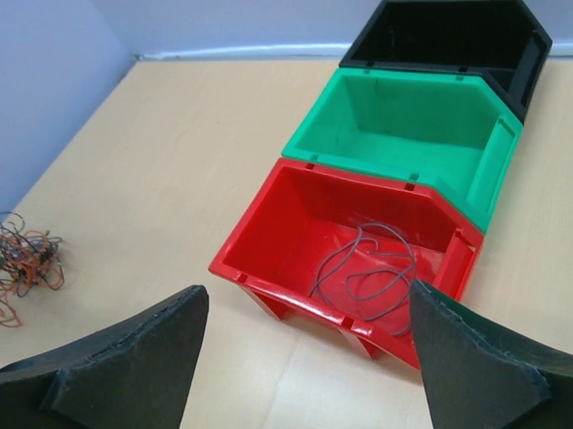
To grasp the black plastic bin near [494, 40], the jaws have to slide right.
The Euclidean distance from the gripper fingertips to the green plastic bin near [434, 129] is 30 cm.
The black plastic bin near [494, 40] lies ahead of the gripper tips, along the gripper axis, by 34 cm.
